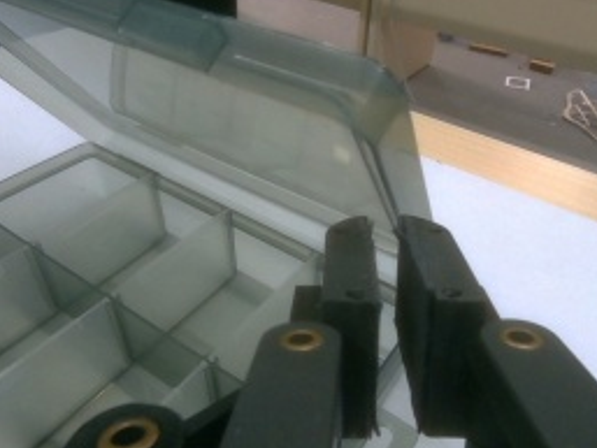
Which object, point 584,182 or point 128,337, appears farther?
point 584,182

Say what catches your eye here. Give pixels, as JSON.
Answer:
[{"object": "tilted lid", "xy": [231, 96]}]

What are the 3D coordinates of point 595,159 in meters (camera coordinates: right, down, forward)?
(0.990, -0.217, 1.603)

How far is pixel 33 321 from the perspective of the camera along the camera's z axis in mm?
224

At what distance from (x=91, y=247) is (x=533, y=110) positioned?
195.5 centimetres

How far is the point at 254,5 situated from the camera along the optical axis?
2.55 m

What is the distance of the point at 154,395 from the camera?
200 mm

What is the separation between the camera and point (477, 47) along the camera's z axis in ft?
7.48

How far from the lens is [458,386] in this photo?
0.243ft

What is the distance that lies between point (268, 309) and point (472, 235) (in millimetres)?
147

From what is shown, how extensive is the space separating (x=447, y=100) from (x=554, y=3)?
1.983 feet

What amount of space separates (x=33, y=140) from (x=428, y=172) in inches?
10.30

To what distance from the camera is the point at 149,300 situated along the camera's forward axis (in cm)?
20.6

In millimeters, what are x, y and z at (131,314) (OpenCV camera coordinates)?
(-60, 33, 187)

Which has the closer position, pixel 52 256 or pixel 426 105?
pixel 52 256

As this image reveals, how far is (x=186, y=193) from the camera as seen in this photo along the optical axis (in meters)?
0.24

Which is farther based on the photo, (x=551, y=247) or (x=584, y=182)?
(x=584, y=182)

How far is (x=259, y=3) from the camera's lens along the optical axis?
256.9cm
